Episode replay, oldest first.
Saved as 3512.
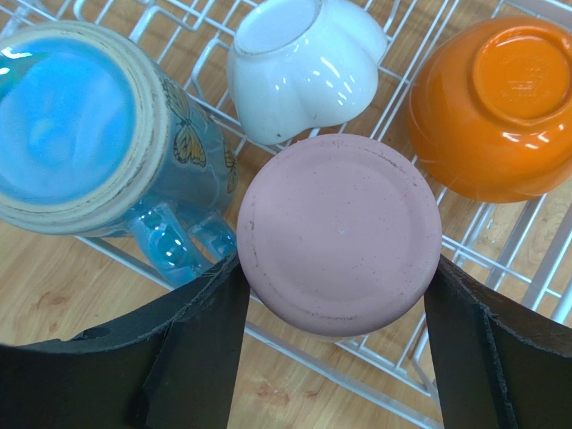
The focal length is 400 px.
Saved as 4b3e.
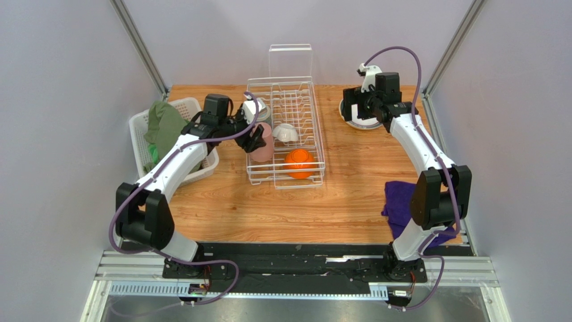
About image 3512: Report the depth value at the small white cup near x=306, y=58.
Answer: 19.6 cm
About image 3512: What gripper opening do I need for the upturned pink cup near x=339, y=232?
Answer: 6.3 cm
